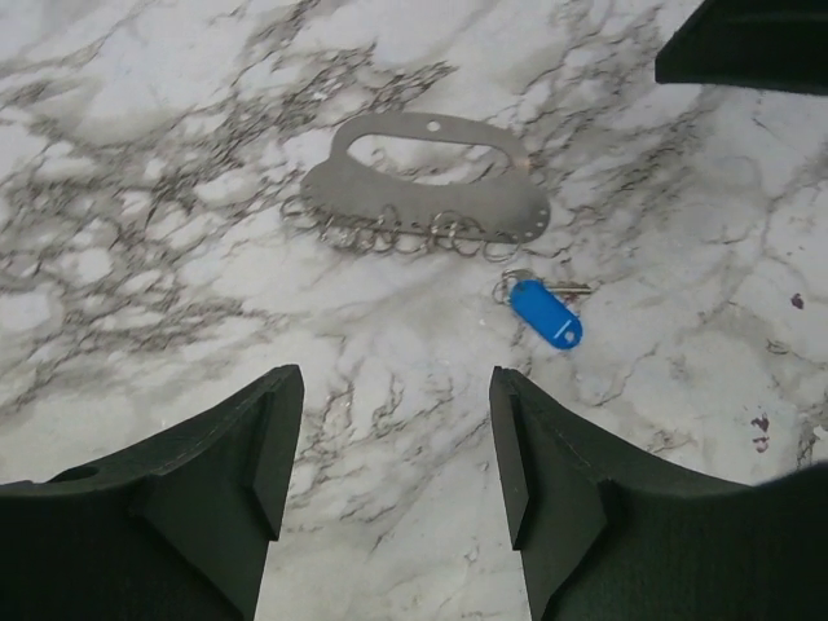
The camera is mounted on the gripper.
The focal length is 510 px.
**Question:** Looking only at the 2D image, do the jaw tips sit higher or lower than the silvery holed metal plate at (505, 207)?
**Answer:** In the 2D image, the jaw tips appear lower than the silvery holed metal plate at (505, 207).

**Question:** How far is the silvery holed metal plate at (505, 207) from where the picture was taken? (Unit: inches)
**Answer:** The silvery holed metal plate sits 12.2 in from the camera.

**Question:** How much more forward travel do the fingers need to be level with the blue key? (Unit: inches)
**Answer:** The gripper's remaining advance to be level with the blue key is 4.3 in.

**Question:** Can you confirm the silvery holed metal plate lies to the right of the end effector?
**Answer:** yes

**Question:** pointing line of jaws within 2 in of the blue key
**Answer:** no

